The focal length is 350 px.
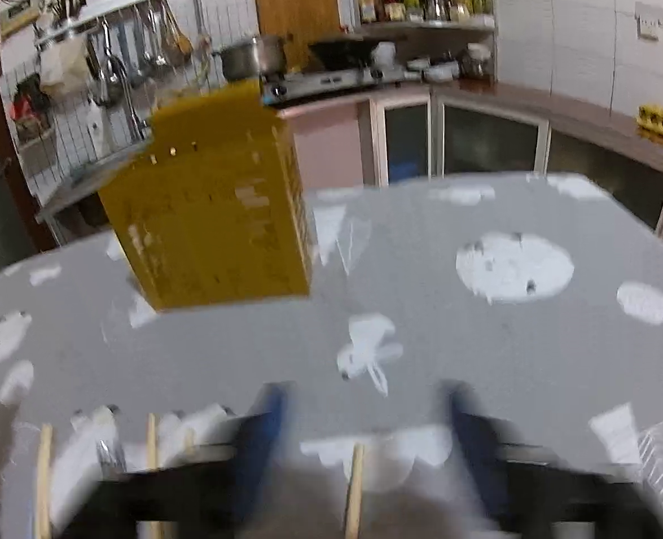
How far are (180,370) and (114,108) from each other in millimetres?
1460

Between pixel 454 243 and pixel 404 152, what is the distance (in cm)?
121.8

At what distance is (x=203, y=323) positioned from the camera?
0.887 ft

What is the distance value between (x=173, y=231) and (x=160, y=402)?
126 millimetres

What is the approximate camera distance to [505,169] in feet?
3.952

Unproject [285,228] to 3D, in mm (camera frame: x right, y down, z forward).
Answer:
(-33, -30, 249)

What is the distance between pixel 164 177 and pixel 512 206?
1.144 ft

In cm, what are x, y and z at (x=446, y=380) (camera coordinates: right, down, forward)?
(7.0, 6.7, 19.6)

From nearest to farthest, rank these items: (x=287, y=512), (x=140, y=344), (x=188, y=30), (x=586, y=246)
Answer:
(x=287, y=512)
(x=140, y=344)
(x=586, y=246)
(x=188, y=30)

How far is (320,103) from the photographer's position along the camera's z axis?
1.106 metres

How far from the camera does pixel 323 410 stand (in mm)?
193

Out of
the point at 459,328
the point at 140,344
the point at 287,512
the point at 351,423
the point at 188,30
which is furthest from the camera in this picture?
the point at 188,30

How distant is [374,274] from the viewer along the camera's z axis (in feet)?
0.945

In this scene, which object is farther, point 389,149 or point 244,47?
point 389,149

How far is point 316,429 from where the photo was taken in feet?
0.601

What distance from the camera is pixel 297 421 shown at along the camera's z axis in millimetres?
189

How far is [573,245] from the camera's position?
0.286 meters

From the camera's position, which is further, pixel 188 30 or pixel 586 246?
pixel 188 30

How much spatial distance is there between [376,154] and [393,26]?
2.653 feet

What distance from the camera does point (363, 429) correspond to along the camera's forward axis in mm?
179

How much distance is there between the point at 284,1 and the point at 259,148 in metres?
1.635

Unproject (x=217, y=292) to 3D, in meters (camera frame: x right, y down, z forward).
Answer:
(-0.096, 0.018, 0.282)

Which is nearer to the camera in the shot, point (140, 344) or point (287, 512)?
point (287, 512)
